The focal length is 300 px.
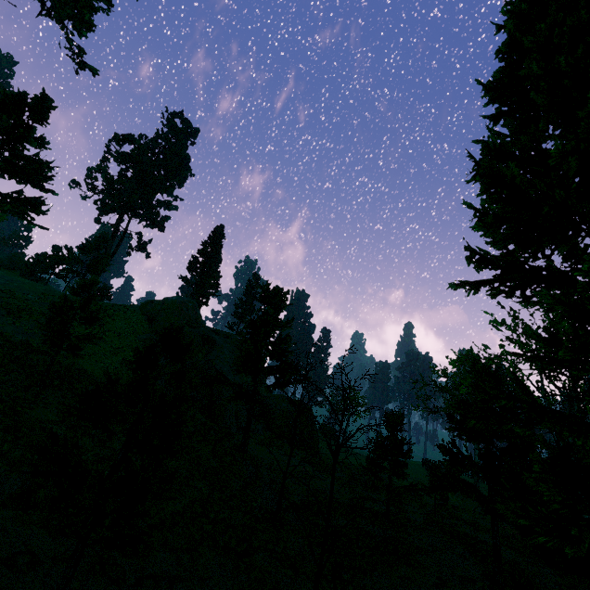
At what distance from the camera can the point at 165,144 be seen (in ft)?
184

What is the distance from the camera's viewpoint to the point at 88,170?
51.5 meters

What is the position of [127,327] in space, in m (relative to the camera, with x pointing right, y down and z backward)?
(-17.16, 3.32, -30.41)

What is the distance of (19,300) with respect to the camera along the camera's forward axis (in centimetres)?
2754

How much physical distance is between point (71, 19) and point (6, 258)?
5328 centimetres

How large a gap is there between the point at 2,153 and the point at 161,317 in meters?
17.8

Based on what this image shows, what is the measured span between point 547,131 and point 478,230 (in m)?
6.40

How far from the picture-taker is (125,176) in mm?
52033

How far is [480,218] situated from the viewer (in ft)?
34.7

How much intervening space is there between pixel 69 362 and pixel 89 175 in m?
32.9

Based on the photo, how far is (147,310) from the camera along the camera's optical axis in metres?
33.3

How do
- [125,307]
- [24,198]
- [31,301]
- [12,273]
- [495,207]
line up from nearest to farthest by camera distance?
[495,207] < [24,198] < [31,301] < [125,307] < [12,273]

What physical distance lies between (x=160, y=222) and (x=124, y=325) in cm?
2872

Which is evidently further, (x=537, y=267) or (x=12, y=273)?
(x=12, y=273)

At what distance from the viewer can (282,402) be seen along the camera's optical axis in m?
34.0

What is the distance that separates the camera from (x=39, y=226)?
76.0ft

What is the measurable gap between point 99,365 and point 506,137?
3087cm

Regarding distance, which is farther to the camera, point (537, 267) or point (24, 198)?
point (24, 198)

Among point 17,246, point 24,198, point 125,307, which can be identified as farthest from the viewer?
point 17,246

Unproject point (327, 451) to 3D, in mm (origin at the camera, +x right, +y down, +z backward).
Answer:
(4342, 21429, -40555)

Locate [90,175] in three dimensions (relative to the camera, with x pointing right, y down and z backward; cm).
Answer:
(-3042, -1765, -4419)

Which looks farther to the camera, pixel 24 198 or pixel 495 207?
pixel 24 198

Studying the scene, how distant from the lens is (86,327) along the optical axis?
28.1m
